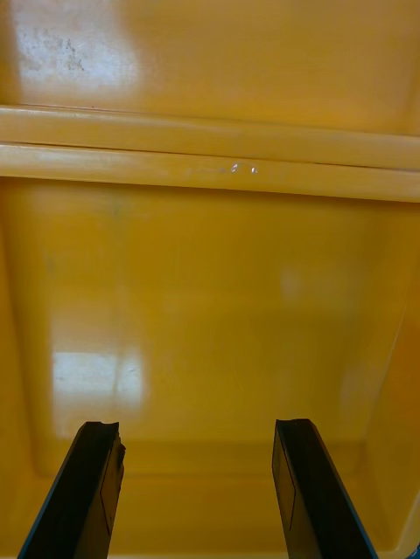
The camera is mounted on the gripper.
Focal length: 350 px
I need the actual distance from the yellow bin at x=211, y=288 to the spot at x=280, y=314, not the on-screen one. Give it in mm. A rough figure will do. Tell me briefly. It comes to 58 mm.
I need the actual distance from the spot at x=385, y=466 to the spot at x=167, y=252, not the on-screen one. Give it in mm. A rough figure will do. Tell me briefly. It comes to 256 mm.
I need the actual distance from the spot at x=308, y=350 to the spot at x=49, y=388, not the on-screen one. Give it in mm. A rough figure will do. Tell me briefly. It comes to 213 mm.
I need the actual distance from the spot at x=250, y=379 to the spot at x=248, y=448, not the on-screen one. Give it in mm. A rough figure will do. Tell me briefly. It comes to 77 mm.
